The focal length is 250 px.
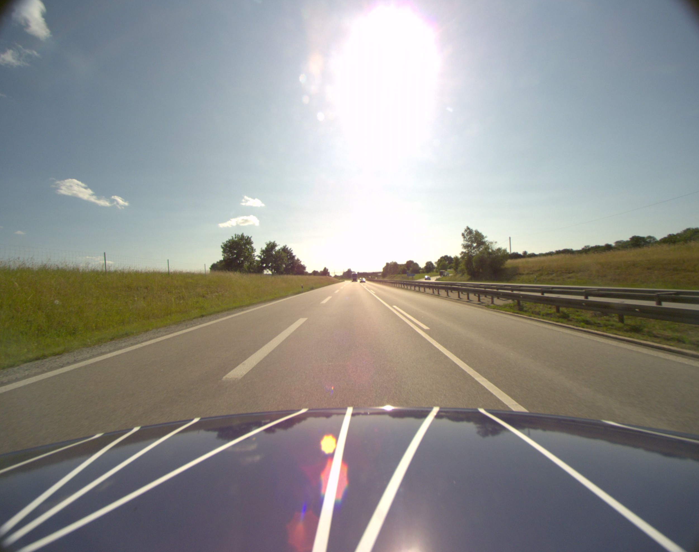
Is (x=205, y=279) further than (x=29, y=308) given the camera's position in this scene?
Yes

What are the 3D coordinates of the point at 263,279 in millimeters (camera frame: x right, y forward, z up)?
(-11802, 34929, -557)

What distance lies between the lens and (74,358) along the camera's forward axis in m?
6.15

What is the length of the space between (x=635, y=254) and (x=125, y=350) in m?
44.4

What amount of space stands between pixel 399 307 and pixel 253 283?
2165 centimetres

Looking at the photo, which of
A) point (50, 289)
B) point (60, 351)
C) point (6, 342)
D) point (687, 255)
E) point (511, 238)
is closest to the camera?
point (60, 351)

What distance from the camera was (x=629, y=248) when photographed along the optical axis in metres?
31.2

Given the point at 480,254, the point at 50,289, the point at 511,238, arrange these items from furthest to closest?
1. the point at 511,238
2. the point at 480,254
3. the point at 50,289

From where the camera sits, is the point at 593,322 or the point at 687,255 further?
the point at 687,255

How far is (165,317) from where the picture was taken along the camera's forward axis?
43.3 feet

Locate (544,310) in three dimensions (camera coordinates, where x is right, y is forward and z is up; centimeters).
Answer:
(732, 951, -130)

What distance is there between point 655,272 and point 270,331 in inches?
1283

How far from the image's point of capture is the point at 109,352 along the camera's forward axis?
644cm

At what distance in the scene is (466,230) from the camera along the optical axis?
186 feet

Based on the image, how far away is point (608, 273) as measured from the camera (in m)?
25.9

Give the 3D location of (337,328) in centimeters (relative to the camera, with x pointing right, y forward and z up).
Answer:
(-39, 847, -174)

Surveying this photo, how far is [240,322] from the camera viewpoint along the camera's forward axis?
10.3 meters

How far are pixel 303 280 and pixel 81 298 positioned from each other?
4544cm

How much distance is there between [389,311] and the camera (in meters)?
12.0

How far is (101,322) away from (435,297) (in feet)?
60.8

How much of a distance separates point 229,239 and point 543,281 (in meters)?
44.5

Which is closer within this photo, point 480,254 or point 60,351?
point 60,351

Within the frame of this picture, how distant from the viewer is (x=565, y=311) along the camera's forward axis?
25.1 feet
